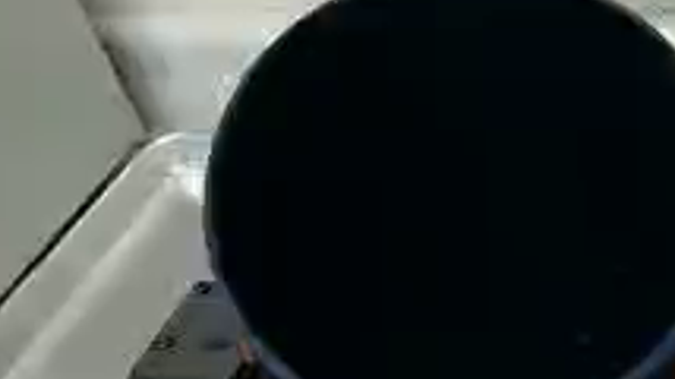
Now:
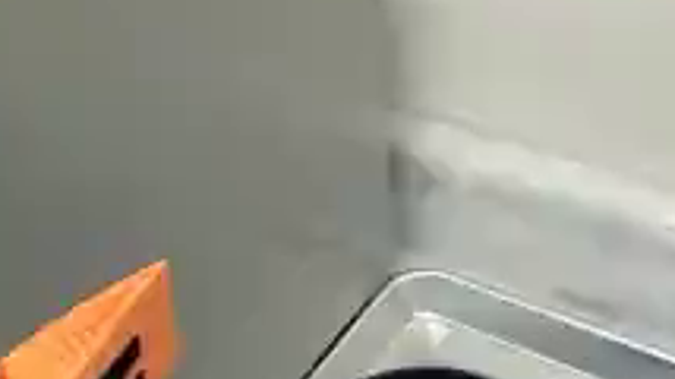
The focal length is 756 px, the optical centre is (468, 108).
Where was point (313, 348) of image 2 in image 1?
[66, 204]
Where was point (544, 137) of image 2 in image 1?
out of view
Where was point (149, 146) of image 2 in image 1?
out of view
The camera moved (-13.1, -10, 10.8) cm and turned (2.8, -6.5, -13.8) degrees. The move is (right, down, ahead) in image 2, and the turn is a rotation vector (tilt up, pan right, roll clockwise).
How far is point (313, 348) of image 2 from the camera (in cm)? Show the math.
In image 1: (66, 204)
Lens distortion: small
With the camera's turn undone = (66, 204) rotated by (-2.8, 6.5, 13.8) degrees = (153, 151)
Shift in y = 151 - 348 = -197 px
Pixels from centre = 151 - 108 = 43 px
Depth = (focal length * move down - pixels from centre * move ahead) / shift = (756 * (-10) - 43 * 10.8) / (-197) = (-7560 - 464.4) / (-197) = -8024.4 / (-197) = 40.7 cm
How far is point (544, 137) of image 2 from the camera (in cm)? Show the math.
In image 1: out of view, so can't triangulate
Depth by eye ~ 45.4 cm
